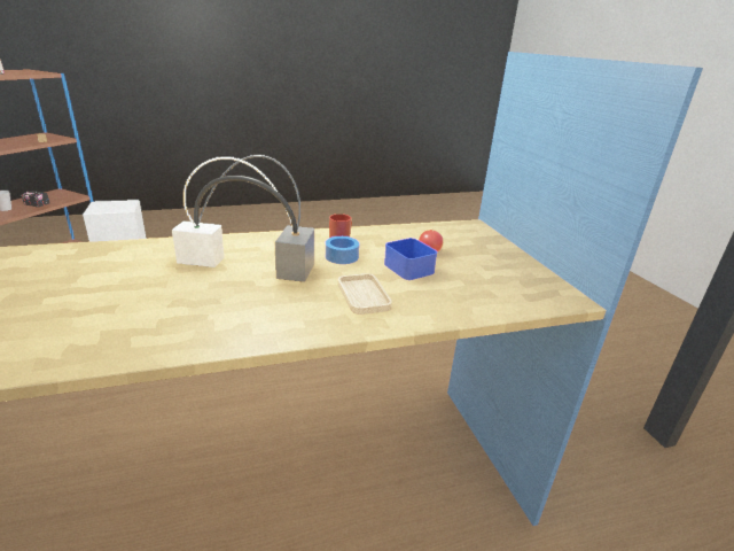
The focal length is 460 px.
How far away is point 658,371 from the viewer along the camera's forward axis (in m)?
2.483

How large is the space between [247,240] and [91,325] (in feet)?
1.863

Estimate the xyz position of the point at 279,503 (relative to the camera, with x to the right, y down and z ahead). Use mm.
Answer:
(-319, 829, 1661)

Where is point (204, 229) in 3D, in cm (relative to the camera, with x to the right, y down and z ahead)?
(-46.1, -13.2, 129.6)

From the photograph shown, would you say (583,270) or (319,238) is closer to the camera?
(583,270)

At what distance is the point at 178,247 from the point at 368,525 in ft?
3.751

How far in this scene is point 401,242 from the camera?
1.410 m

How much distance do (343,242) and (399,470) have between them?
0.975 metres

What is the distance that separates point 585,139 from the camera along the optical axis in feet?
4.095

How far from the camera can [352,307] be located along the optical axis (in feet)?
3.740

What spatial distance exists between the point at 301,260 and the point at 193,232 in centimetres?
31.7

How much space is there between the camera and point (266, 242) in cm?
149.4

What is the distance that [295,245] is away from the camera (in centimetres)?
122.2

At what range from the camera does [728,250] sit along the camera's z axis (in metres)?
1.668

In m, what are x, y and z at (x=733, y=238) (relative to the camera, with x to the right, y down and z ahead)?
(1.323, -0.135, 1.649)

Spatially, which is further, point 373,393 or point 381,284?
point 373,393

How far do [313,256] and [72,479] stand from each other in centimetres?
129.2

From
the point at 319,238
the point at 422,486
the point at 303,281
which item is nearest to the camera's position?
the point at 303,281

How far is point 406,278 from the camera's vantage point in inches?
51.78

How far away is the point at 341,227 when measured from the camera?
145.5 cm

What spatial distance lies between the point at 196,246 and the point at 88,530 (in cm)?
107.0

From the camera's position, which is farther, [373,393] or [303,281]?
[373,393]

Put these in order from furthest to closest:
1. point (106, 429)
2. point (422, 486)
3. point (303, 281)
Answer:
point (106, 429)
point (422, 486)
point (303, 281)
